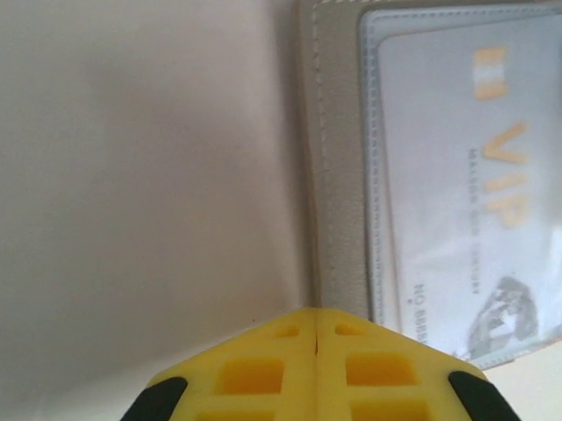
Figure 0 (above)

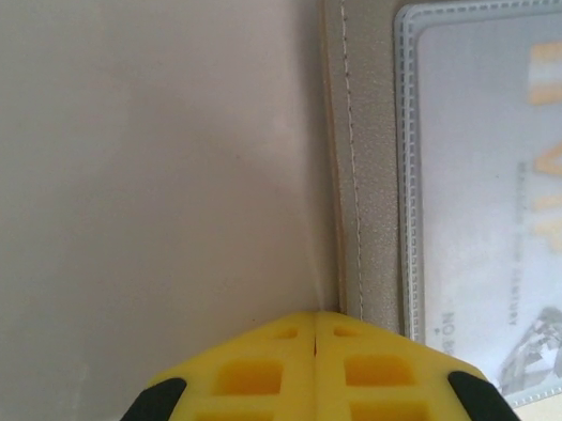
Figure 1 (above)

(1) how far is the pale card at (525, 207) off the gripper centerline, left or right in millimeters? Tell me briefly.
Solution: About 42 millimeters right, I think.
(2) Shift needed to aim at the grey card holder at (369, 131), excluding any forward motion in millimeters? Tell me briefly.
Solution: Approximately 8 millimeters right and 47 millimeters up.
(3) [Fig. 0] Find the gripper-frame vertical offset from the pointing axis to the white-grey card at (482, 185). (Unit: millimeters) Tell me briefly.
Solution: Roughly 27 millimeters up.
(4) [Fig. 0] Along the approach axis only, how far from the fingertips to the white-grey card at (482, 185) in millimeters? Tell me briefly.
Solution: Estimated 19 millimeters.
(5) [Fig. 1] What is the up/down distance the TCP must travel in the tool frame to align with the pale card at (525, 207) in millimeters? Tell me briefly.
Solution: Moving 29 millimeters up aligns it.
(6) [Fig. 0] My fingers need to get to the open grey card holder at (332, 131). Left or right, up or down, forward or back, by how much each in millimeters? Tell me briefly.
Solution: The move is 3 millimeters right, 42 millimeters up and 14 millimeters forward.
